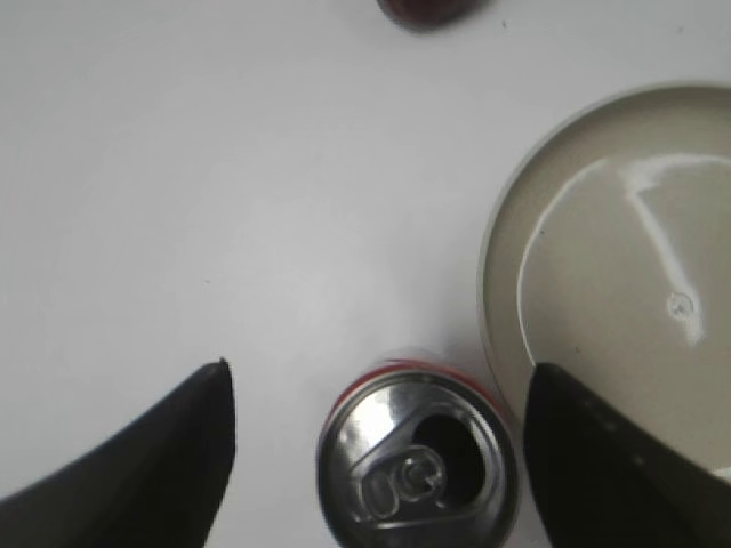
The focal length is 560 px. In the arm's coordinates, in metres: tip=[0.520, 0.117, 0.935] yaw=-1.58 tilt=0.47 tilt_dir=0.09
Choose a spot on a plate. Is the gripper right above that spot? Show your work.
Plate: at (508, 230)
Where the gripper would land: (387, 362)
Error right in the picture ≈ 0.053 m
Error up in the picture ≈ 0.060 m
Picture right, in the arm's axes = (cos(yaw), sin(yaw)) = (cos(-1.58), sin(-1.58)) = (-0.009, -1.000)
Picture up, in the arm's axes = (-sin(yaw), cos(yaw)) = (1.000, -0.009)
Move = error right * picture right + error up * picture up = 0.053 * (-0.009, -1.000) + 0.060 * (1.000, -0.009) = (0.060, -0.054) m
Target = tip + move = (0.520, 0.117) + (0.060, -0.054) = (0.580, 0.063) m
Distance to move = sqrt(0.060^2 + (-0.054)^2) = 0.081 m
Lined up (within 0.02 m)? 0.081 >= 0.02, so no
